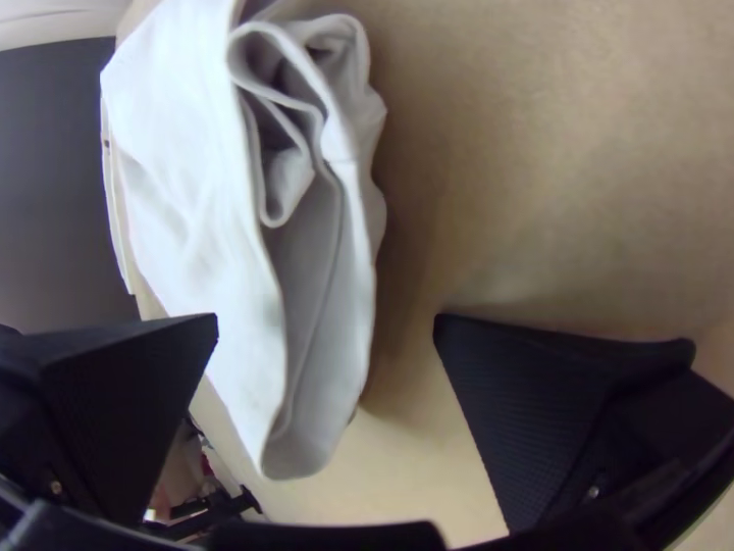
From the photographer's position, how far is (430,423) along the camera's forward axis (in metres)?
0.14

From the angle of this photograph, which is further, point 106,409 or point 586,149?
point 586,149

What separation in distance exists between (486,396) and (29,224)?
1.68 m

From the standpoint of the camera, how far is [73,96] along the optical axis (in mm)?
948

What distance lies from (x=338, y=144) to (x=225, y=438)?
485 mm

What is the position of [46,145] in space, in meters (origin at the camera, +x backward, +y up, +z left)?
(-0.920, 0.502, 1.329)

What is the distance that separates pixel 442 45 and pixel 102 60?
1696 mm

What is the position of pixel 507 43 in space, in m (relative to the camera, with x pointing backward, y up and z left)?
(-0.075, 0.062, -0.041)

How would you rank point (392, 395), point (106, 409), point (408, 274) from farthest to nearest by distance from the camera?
1. point (392, 395)
2. point (408, 274)
3. point (106, 409)

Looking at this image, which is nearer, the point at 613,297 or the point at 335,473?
the point at 613,297

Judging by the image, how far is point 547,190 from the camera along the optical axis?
0.08 m

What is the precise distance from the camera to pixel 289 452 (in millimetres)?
137

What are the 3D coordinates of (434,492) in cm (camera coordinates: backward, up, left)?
(-15.2, -11.1, -3.7)

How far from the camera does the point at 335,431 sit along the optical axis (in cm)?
13.1

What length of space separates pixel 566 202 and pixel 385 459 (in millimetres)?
154

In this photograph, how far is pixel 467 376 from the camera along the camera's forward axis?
0.298ft

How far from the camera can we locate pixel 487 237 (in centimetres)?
10.1

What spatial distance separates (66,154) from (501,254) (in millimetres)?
1650

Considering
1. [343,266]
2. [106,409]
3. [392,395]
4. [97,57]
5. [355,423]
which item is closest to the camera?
[106,409]

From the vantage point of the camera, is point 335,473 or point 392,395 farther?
point 335,473

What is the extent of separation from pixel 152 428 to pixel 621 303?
120 mm

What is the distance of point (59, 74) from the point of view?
2.821 feet

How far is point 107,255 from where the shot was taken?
4.126 feet
